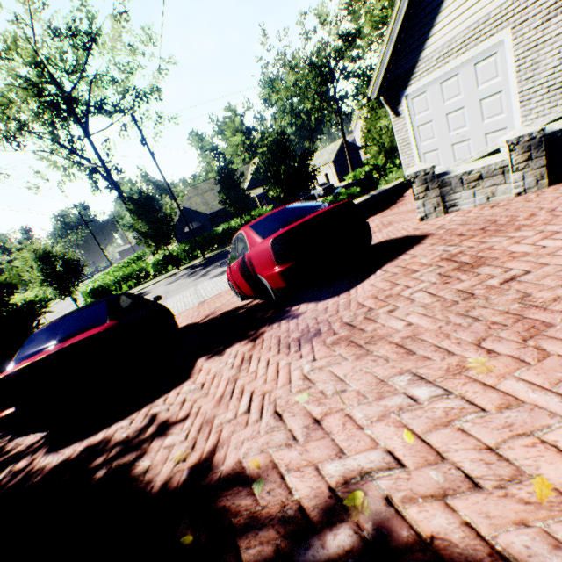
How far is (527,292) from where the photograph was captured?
2326mm

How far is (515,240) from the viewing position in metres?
3.19

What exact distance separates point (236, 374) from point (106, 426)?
1945mm

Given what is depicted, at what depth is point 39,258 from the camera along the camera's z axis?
20.2 meters

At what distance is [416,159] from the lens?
1049 cm

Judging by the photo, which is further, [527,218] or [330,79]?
[330,79]

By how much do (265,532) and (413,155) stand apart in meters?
12.0

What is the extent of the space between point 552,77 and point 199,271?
60.8ft

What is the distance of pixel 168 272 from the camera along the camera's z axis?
84.3 feet

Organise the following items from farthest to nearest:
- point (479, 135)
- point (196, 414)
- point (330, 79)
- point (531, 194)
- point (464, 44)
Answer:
point (330, 79) > point (479, 135) > point (464, 44) > point (531, 194) > point (196, 414)

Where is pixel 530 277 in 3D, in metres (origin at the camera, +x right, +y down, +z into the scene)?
(2.22, -0.04, 2.49)

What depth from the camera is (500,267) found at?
2.81m

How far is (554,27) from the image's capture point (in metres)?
6.06

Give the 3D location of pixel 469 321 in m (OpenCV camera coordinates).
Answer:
(1.54, 0.33, 2.29)

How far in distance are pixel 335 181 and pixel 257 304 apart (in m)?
41.2

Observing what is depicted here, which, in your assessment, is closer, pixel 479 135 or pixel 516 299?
pixel 516 299

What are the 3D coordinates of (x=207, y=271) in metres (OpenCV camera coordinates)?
(-4.88, -0.61, 18.72)

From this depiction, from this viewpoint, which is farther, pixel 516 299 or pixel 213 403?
pixel 213 403

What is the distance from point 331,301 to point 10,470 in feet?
15.8

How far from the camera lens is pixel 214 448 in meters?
2.22

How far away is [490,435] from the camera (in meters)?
1.47

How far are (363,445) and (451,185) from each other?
4.67 metres

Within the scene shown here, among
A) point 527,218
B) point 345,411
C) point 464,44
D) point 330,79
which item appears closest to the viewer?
point 345,411
